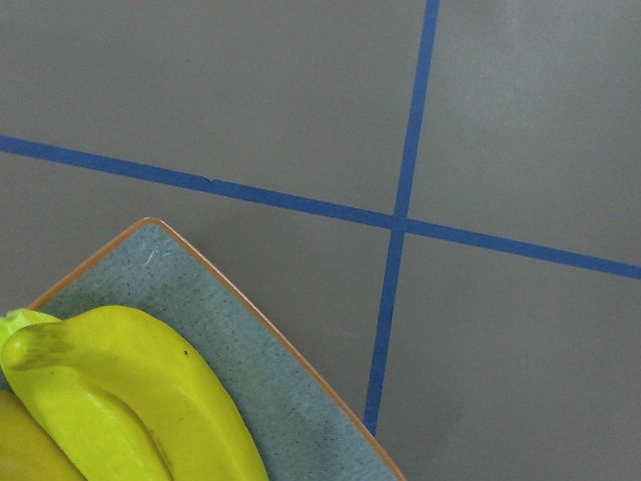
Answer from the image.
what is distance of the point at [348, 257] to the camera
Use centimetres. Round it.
32

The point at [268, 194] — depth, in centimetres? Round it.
32

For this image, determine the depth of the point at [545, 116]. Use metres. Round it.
0.36

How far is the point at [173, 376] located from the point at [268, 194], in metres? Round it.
0.14

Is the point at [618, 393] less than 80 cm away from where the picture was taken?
yes

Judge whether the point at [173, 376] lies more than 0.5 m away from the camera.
no

